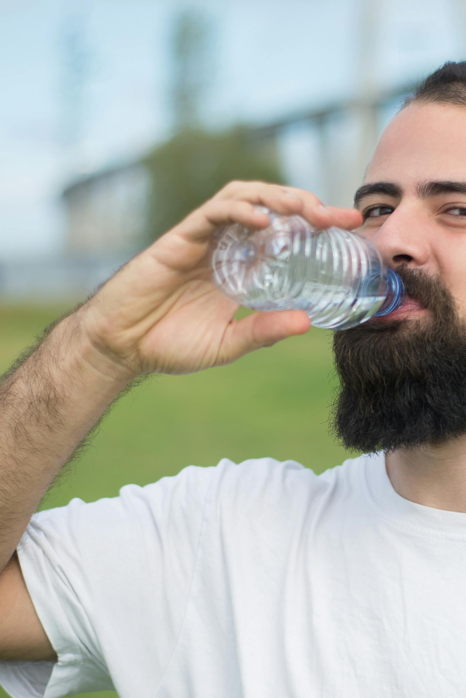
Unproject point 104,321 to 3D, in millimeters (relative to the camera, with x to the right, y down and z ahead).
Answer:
(-153, -33, 1383)

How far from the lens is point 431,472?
1457 mm

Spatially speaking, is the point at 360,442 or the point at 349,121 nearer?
the point at 360,442

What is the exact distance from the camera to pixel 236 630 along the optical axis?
1.42 m

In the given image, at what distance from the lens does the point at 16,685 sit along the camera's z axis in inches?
62.4

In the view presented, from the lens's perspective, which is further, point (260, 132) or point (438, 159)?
point (260, 132)

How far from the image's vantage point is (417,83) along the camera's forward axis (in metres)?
1.66

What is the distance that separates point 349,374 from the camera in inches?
57.7

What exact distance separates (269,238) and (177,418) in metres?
9.89

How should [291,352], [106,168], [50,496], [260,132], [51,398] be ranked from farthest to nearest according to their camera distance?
[106,168] → [260,132] → [291,352] → [50,496] → [51,398]

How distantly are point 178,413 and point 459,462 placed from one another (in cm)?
1012

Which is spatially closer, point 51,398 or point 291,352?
point 51,398

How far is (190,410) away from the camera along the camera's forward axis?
1160 centimetres

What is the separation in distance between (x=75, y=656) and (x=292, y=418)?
943cm

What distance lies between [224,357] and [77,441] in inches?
8.3

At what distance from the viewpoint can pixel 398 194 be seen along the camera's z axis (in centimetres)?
148

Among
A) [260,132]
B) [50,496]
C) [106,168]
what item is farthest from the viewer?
[106,168]

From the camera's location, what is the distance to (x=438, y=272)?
4.70ft

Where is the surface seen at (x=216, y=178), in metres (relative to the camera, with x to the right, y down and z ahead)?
(-0.35, -3.76, 25.30)

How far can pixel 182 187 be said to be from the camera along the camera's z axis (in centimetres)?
2580

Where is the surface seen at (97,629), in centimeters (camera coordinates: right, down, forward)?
(-17, 36, 148)

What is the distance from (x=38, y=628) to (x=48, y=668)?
0.09m

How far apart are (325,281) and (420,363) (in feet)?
0.57
